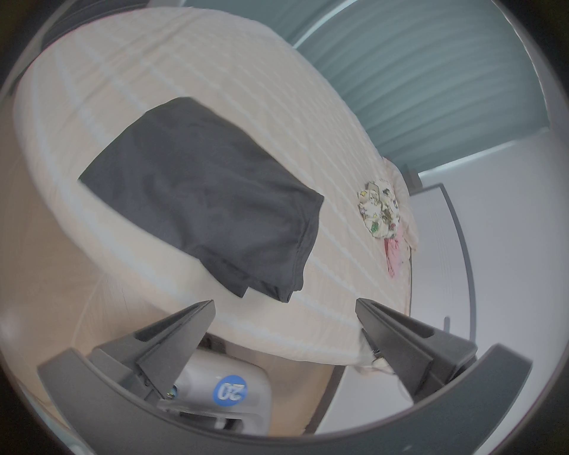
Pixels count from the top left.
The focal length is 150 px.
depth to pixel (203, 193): 6.6 in.
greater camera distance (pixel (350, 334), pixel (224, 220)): Pixel (350, 334).
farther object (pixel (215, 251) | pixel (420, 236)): Pixel (420, 236).
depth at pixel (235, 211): 7.3 in.
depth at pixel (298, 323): 9.1 in.
